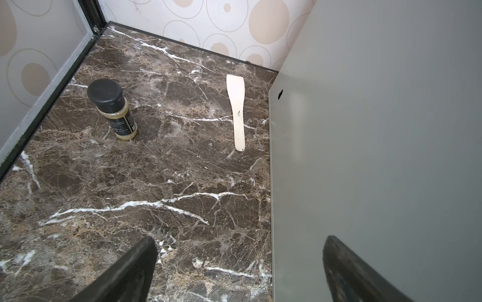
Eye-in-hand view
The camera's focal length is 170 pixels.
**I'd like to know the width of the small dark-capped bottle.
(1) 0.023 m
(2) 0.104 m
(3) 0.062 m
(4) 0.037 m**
(4)

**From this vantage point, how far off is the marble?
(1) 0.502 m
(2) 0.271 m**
(2)

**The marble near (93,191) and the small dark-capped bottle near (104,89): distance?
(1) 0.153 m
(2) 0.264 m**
(1)

